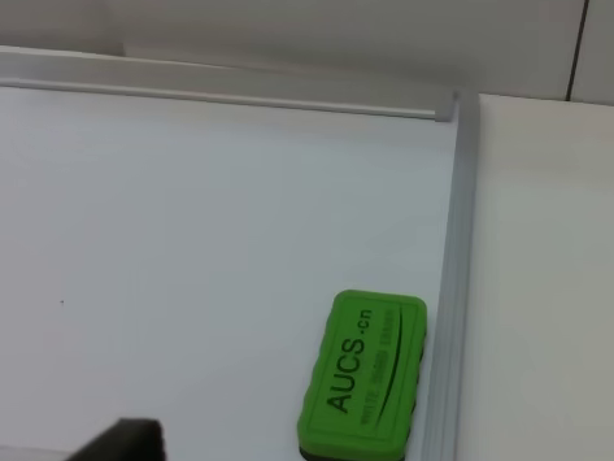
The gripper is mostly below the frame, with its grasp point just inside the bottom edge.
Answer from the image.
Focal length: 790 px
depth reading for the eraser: 0.448 m
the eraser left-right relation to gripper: left
